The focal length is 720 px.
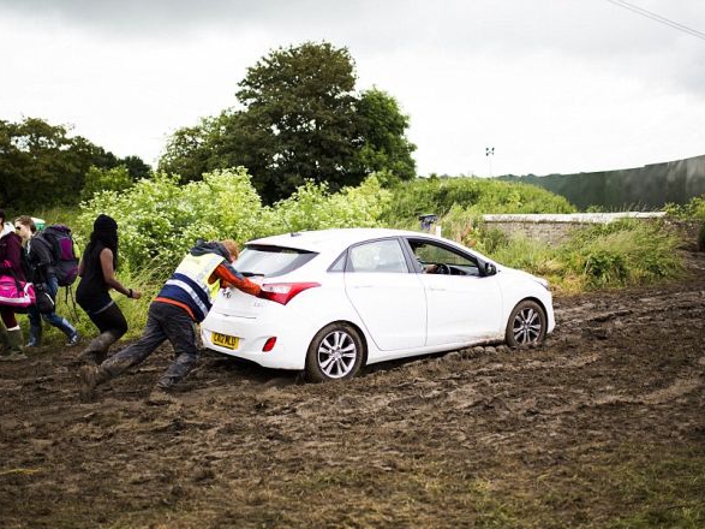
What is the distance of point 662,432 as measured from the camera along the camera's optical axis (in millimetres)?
5709

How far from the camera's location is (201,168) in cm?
5192

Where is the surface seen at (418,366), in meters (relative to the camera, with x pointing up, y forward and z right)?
(-1.12, 7.91, 0.73)

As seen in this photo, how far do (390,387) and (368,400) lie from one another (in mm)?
499

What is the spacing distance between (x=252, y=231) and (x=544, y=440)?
8.07 meters

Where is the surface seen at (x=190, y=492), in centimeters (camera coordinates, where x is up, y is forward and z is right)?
(-147, 461, -105)

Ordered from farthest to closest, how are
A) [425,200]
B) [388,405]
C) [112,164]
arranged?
1. [112,164]
2. [425,200]
3. [388,405]

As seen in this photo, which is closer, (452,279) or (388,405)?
(388,405)

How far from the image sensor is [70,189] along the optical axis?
3772 centimetres

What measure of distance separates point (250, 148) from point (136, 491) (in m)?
40.9

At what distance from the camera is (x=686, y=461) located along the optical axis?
5050 millimetres

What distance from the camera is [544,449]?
5.38 meters

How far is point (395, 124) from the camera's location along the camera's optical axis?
4888 cm

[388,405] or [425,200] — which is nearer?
[388,405]

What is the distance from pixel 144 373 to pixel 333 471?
374 cm

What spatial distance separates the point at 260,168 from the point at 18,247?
36951 mm

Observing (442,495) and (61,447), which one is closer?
(442,495)

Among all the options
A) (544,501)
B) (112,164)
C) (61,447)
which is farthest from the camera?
(112,164)

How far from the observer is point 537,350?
870 cm

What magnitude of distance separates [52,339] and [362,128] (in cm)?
3836

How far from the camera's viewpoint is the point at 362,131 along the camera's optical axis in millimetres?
46833

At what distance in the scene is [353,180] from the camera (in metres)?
46.0

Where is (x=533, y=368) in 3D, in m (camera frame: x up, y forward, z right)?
(-1.12, 7.79, 1.96)
